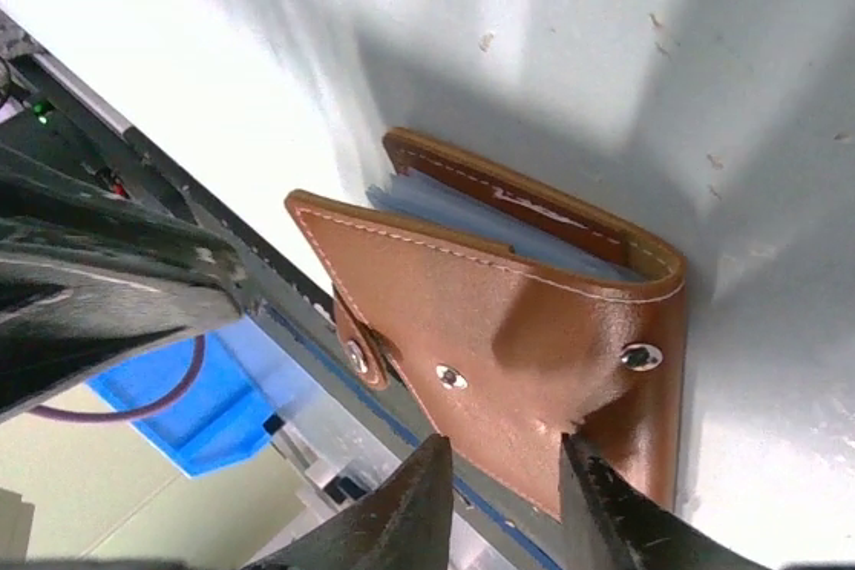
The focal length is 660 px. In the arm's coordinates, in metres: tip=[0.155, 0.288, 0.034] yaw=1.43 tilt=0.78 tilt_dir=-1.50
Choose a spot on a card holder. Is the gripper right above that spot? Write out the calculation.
Card holder: pixel (532, 350)
Where the gripper would land: (526, 424)
Gap right in the image ≈ 0.001 m
Gap up in the image ≈ 0.033 m
Image right, in the arm's axes = (cos(yaw), sin(yaw)) = (cos(1.43), sin(1.43)) = (0.140, 0.990)
Image up, in the arm's axes = (-sin(yaw), cos(yaw)) = (-0.990, 0.140)
Move = gap right · image right + gap up · image up = 0.001 · (0.140, 0.990) + 0.033 · (-0.990, 0.140) = (-0.033, 0.006) m
Goal = tip + move = (0.155, 0.288) + (-0.033, 0.006) = (0.122, 0.294) m
Length of the move = √((-0.033)² + 0.006²) = 0.034 m
Lined up (within 0.02 m)? 0.034 ≥ 0.02, so no
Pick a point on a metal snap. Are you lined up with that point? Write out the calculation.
Metal snap: pixel (639, 357)
Where the gripper would land: (526, 424)
Gap right in the image ≈ 0.020 m
Gap up in the image ≈ 0.045 m
Image right, in the arm's axes = (cos(yaw), sin(yaw)) = (cos(1.43), sin(1.43)) = (0.140, 0.990)
Image up, in the arm's axes = (-sin(yaw), cos(yaw)) = (-0.990, 0.140)
Move = gap right · image right + gap up · image up = 0.020 · (0.140, 0.990) + 0.045 · (-0.990, 0.140) = (-0.042, 0.026) m
Goal = tip + move = (0.155, 0.288) + (-0.042, 0.026) = (0.113, 0.314) m
Length of the move = √((-0.042)² + 0.026²) = 0.049 m
Lined up (within 0.02 m)? 0.049 ≥ 0.02, so no
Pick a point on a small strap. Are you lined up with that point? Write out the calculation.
Small strap: pixel (360, 350)
Where the gripper would land: (526, 424)
Gap right in the image ≈ -0.051 m
Gap up in the image ≈ -0.012 m, after correcting for the viewing angle (in raw pixels, the point is above the landing spot)
Image right, in the arm's axes = (cos(yaw), sin(yaw)) = (cos(1.43), sin(1.43)) = (0.140, 0.990)
Image up, in the arm's axes = (-sin(yaw), cos(yaw)) = (-0.990, 0.140)
Move = gap right · image right + gap up · image up = -0.051 · (0.140, 0.990) + (-0.012) · (-0.990, 0.140) = (0.005, -0.052) m
Goal = tip + move = (0.155, 0.288) + (0.005, -0.052) = (0.160, 0.236) m
Length of the move = √(0.005² + (-0.052)²) = 0.052 m
Lined up (within 0.02 m)? 0.052 ≥ 0.02, so no
